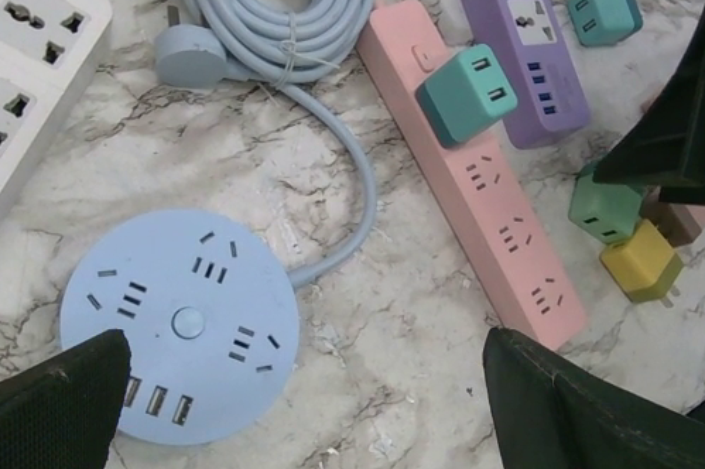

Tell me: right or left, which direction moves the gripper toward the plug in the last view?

right

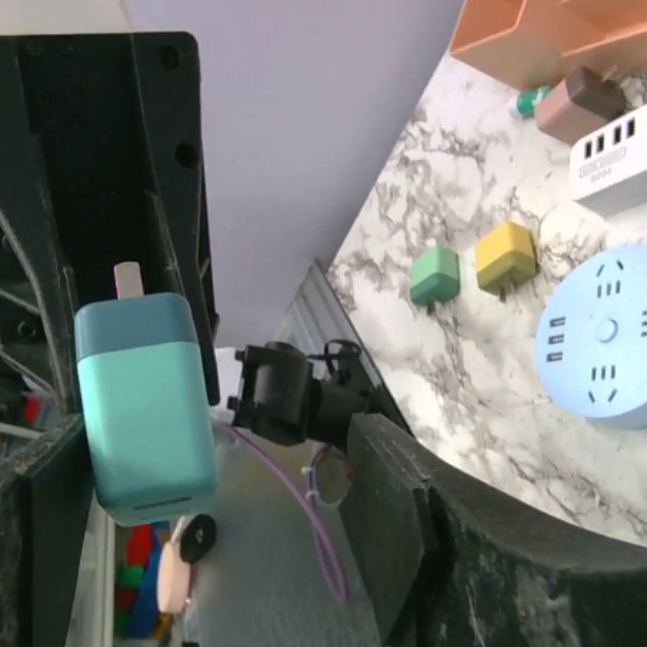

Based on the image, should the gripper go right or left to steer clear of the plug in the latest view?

right

